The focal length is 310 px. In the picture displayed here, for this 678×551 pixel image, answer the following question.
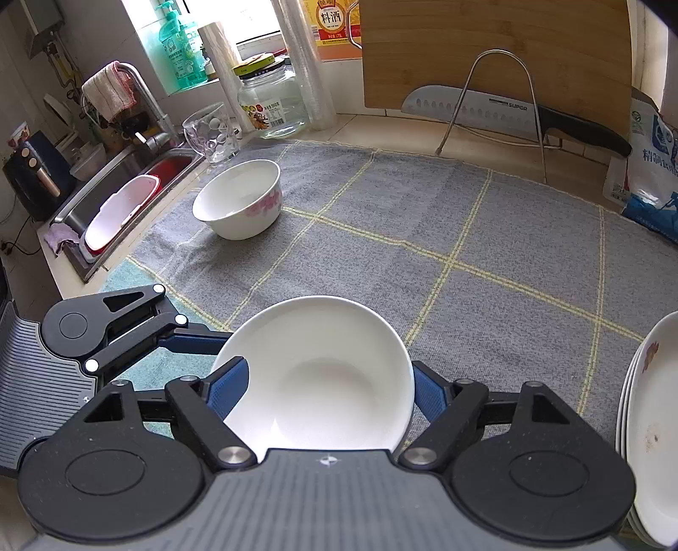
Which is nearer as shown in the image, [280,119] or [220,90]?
[280,119]

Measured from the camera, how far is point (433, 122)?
429 millimetres

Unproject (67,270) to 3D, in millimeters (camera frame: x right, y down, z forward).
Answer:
(-537, -41, 483)

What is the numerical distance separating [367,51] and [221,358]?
0.411 m

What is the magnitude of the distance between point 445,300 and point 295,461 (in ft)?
0.723

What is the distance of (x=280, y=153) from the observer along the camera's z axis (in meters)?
0.458

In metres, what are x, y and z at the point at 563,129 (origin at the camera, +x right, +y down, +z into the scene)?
(0.268, -0.183, 0.249)

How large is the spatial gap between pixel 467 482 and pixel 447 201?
0.316 meters

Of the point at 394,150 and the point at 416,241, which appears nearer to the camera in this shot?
the point at 416,241

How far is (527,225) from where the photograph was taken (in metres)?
0.270

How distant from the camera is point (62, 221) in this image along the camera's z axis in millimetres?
736

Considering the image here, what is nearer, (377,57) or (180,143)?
(377,57)

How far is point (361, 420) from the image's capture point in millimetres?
144

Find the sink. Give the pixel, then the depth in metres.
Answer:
(106, 185), 0.843 metres

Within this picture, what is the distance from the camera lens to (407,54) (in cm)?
30.8

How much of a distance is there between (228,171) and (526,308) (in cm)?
36.3

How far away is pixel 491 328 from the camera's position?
0.732ft

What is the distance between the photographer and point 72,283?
0.446m
